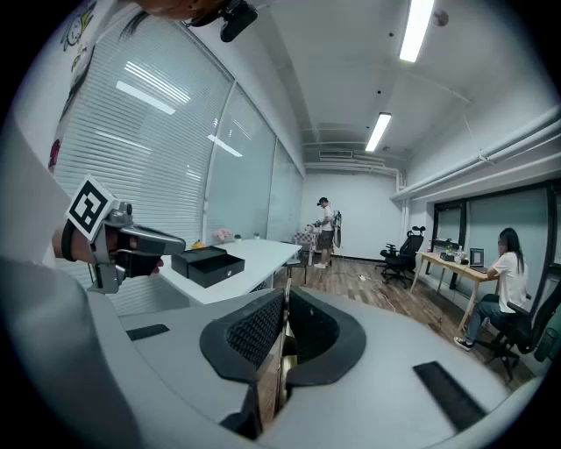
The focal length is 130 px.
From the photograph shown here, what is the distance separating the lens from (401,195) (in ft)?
9.40

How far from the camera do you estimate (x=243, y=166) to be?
4.272 feet

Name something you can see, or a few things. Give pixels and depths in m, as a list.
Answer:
- box (208, 264): 0.570 m

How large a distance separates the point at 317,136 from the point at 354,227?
2.79 m

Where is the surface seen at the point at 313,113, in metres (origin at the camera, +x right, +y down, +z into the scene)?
(0.619, -2.395, 2.377)

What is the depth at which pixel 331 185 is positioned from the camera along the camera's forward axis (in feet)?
13.04

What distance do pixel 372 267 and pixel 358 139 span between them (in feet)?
11.33

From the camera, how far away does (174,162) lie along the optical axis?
0.64 m

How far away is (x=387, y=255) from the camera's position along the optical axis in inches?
104.34

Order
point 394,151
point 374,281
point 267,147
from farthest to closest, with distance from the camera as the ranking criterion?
point 394,151
point 374,281
point 267,147

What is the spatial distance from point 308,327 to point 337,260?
161.82 inches

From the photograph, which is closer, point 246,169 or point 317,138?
point 246,169

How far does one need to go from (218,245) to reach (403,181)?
4.62m

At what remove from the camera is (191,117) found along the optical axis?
65.4 centimetres

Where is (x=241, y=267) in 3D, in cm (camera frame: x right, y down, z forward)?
(-20.8, 21.1, 60.7)

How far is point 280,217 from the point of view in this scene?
101.59 inches

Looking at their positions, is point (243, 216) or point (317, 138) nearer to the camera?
point (243, 216)

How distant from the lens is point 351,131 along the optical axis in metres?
2.69
